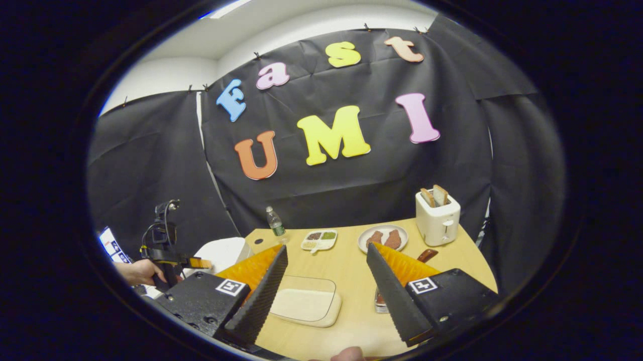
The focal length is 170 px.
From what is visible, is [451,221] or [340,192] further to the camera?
[340,192]

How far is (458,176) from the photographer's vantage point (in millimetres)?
672

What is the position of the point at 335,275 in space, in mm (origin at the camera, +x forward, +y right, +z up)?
(470, 41, -354)

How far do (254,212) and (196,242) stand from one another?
2.007 feet

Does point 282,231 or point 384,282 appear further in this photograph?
point 282,231

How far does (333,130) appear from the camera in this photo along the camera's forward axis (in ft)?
2.724

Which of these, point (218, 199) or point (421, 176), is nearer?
point (421, 176)

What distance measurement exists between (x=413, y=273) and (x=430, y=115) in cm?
90.5

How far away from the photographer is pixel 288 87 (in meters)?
0.804

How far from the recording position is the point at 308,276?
1.616 ft

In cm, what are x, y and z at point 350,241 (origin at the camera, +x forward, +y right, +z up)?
(65.6, 11.9, -28.2)

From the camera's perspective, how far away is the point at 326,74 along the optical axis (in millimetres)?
745

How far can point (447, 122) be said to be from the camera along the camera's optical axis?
2.052ft

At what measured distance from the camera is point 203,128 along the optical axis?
883 mm

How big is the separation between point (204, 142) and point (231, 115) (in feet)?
0.994

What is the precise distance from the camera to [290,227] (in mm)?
1014

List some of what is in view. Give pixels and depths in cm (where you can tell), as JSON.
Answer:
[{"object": "rice box", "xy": [307, 304], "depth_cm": 35.0}, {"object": "holder", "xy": [379, 304]}, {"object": "cooker", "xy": [218, 253], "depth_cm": 46.6}, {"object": "spoon handle", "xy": [427, 254]}]

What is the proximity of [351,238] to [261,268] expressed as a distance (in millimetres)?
639
